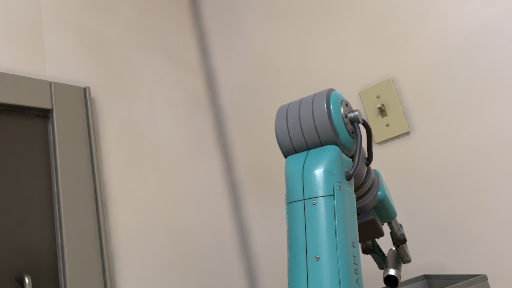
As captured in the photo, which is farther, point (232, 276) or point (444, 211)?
point (232, 276)

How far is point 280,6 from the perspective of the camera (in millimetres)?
894

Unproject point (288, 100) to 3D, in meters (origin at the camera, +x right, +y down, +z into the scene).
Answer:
(0.077, -0.103, 0.860)

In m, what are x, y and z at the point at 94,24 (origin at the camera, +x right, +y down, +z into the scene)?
(-0.360, -0.267, 0.810)

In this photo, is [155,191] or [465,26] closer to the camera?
[465,26]

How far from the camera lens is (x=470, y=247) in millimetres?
602

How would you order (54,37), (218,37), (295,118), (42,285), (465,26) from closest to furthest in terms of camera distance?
(295,118) → (42,285) → (465,26) → (54,37) → (218,37)

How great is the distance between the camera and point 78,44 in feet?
2.498

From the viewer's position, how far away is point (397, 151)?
0.688 m

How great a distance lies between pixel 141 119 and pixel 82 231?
0.285 m

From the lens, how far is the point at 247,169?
3.048 feet

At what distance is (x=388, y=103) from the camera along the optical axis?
69.9 cm

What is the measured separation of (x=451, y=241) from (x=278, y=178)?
15.01 inches

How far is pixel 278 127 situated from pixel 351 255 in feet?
0.473

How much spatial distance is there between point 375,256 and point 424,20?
0.448m

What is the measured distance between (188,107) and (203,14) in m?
0.323

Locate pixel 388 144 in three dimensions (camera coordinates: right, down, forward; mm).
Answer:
(256, 1, 700)

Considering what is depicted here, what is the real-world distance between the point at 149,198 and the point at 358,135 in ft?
1.736

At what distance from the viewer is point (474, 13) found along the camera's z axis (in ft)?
2.033

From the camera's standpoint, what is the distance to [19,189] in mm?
591

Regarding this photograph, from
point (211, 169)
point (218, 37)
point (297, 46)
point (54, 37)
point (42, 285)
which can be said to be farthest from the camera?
point (218, 37)

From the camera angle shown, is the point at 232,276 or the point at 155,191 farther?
the point at 232,276

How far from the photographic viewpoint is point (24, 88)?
2.073 ft
